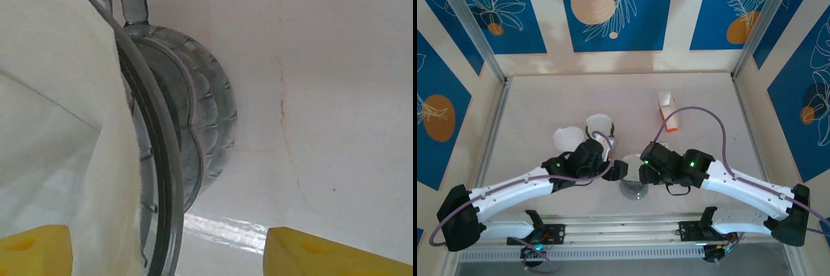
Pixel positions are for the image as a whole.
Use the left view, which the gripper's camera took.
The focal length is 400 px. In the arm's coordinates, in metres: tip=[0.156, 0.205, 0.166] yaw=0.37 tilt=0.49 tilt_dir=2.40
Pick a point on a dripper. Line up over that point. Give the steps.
Dripper: pixel (180, 106)
Where the gripper would land: (203, 187)
Error right in the picture ≈ -0.010 m
Error up in the picture ≈ 0.031 m
Picture right, in the arm's axes = (cos(yaw), sin(yaw)) = (cos(0.37), sin(0.37)) = (0.932, 0.362)
Picture up, in the arm's axes = (-sin(yaw), cos(yaw)) = (-0.362, 0.932)
Move = error right * picture right + error up * picture up = -0.010 * (0.932, 0.362) + 0.031 * (-0.362, 0.932) = (-0.021, 0.025) m
Goal = tip + move = (0.156, 0.205) + (-0.021, 0.025) = (0.135, 0.230) m
Length of the move = sqrt((-0.021)^2 + 0.025^2) = 0.033 m
Already lined up (within 0.02 m)? 0.033 >= 0.02, so no
